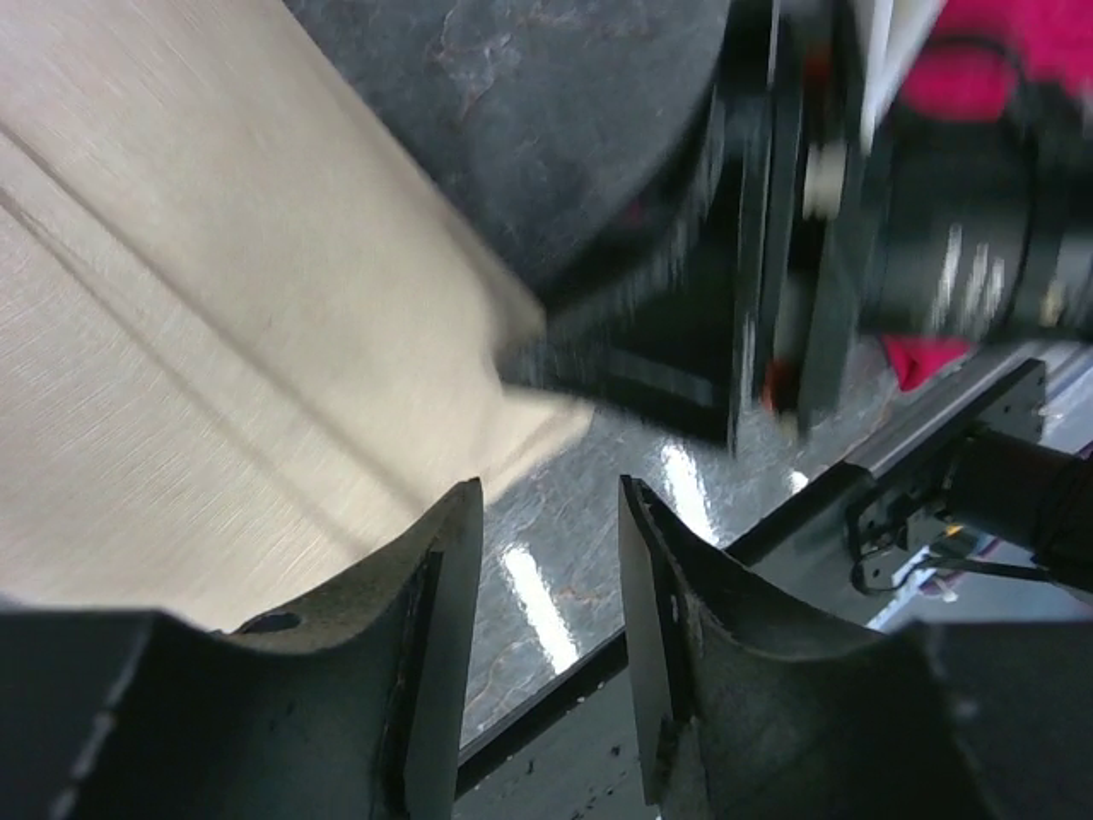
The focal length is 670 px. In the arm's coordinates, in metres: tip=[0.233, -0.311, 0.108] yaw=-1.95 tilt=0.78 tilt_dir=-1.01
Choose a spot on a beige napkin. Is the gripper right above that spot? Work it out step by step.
Beige napkin: pixel (257, 323)
Going straight down, the gripper lands at: (407, 398)
Gap right in the image ≈ -0.045 m
Gap up in the image ≈ 0.030 m
Image right, in the arm's axes = (cos(yaw), sin(yaw)) = (cos(-1.95), sin(-1.95)) = (-0.370, -0.929)
Image up, in the arm's axes = (-sin(yaw), cos(yaw)) = (0.929, -0.370)
Move = gap right × image right + gap up × image up = -0.045 × (-0.370, -0.929) + 0.030 × (0.929, -0.370) = (0.045, 0.031) m
Goal = tip + move = (0.233, -0.311) + (0.045, 0.031) = (0.278, -0.280) m
Distance to move = √(0.045² + 0.031²) = 0.055 m
Lined up (within 0.02 m)? 0.055 ≥ 0.02, so no
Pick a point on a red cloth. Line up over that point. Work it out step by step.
Red cloth: pixel (1052, 58)
Going straight down, the gripper lands at: (407, 398)
Gap right in the image ≈ 0.311 m
Gap up in the image ≈ 0.133 m
Image right, in the arm's axes = (cos(yaw), sin(yaw)) = (cos(-1.95), sin(-1.95)) = (-0.370, -0.929)
Image up, in the arm's axes = (-sin(yaw), cos(yaw)) = (0.929, -0.370)
Move = gap right × image right + gap up × image up = 0.311 × (-0.370, -0.929) + 0.133 × (0.929, -0.370) = (0.008, -0.338) m
Goal = tip + move = (0.233, -0.311) + (0.008, -0.338) = (0.241, -0.649) m
Distance to move = √(0.008² + (-0.338)²) = 0.338 m
Lined up before moving (within 0.02 m)? 0.338 ≥ 0.02, so no
